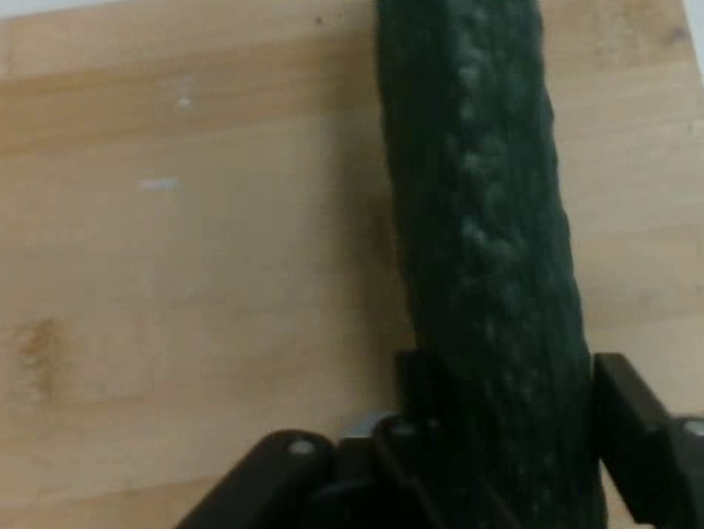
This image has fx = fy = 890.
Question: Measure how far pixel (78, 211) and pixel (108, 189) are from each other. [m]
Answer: 0.009 meters

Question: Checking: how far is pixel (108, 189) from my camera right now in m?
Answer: 0.224 meters

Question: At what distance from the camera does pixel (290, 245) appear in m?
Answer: 0.219 meters

